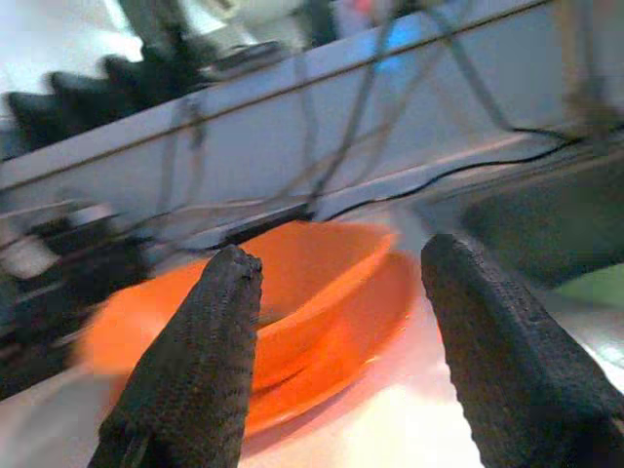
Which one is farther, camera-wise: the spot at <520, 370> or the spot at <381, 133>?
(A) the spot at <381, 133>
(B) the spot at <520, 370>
A

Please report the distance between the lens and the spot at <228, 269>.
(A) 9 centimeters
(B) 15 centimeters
A

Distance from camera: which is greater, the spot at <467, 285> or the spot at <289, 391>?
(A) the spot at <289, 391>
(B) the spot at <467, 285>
A

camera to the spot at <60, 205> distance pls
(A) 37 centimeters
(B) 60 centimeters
B

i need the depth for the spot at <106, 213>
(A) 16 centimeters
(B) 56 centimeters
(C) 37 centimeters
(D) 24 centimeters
B

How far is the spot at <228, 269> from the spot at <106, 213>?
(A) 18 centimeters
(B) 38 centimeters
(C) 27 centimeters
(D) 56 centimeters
D

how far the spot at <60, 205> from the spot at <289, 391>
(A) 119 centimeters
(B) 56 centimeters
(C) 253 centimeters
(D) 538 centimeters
B

